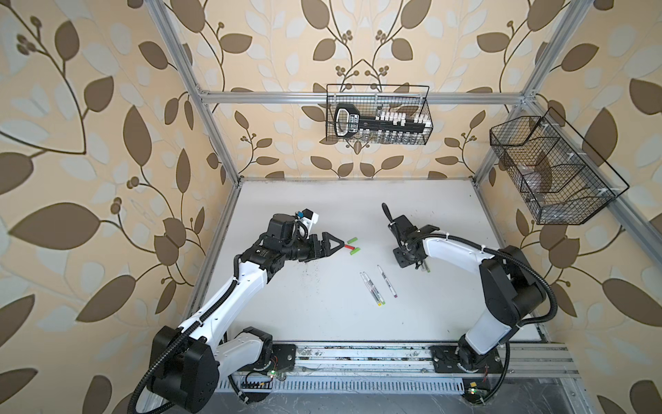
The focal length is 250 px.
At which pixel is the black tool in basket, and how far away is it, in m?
(349, 121), 0.860 m
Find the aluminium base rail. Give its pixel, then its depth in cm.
(316, 368), 74.0 cm
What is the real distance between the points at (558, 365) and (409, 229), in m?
0.59
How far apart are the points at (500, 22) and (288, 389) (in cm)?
125.0
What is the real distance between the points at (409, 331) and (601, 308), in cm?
50.2
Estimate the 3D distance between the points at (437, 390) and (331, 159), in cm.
93.6
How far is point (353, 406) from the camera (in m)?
0.68
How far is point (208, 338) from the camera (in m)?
0.42
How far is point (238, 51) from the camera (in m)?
0.85
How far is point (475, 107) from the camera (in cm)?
98.5
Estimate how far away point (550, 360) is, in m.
0.75
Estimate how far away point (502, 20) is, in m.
0.78
